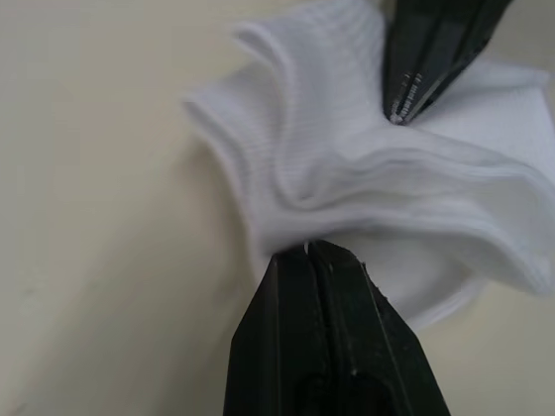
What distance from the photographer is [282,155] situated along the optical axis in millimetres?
87

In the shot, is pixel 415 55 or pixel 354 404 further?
pixel 415 55

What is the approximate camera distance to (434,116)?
0.114 m

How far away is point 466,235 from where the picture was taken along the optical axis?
0.294 feet

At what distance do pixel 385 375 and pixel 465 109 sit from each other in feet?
0.300

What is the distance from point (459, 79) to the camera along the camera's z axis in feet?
0.415

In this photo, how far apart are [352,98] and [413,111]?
0.060 ft

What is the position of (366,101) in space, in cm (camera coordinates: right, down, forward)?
(2.5, -3.0, 10.9)

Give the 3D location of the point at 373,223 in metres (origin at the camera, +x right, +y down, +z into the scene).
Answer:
(0.021, 0.003, 0.088)

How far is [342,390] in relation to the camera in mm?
57

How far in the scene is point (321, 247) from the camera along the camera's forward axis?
0.079m

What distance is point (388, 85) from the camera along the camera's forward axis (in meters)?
0.114

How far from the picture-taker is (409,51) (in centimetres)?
11.6

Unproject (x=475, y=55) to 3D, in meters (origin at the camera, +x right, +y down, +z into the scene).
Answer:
(0.060, -0.046, 0.119)

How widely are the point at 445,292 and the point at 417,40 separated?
2.89 inches

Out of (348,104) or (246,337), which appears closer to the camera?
(246,337)

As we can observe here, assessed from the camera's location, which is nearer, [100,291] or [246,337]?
[246,337]

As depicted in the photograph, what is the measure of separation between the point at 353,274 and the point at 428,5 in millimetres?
94

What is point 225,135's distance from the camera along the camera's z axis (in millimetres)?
90
